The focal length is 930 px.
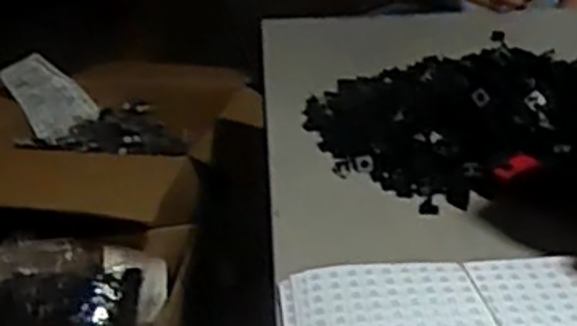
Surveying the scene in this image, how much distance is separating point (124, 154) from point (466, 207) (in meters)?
0.604

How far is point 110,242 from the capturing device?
3.724 feet

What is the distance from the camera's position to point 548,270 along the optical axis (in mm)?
577

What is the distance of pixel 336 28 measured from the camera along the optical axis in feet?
3.319

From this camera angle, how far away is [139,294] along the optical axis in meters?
1.040

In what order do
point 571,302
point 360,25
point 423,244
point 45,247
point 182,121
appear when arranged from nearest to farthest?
point 571,302 → point 423,244 → point 360,25 → point 45,247 → point 182,121

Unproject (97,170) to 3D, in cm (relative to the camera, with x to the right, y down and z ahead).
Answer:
(-23.3, 0.9, 114.6)

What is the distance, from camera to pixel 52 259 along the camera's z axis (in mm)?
1088

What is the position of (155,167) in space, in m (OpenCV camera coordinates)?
(-0.164, 0.005, 1.153)

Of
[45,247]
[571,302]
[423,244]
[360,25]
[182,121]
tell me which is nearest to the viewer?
[571,302]

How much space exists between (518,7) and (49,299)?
0.596m

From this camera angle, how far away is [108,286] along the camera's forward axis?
3.273 feet

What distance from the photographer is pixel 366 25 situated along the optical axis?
39.10 inches

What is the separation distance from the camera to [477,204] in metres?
0.676

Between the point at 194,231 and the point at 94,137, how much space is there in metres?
0.224

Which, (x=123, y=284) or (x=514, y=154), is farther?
(x=123, y=284)

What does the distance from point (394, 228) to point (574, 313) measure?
153 millimetres

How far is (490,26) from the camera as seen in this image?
98.8 centimetres

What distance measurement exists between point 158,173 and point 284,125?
1.263 feet

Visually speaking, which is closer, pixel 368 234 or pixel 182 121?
pixel 368 234

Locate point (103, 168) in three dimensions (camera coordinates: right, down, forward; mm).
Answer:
(-226, 7, 1150)

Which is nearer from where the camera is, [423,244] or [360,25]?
[423,244]

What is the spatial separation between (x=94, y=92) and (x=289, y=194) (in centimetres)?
72.8
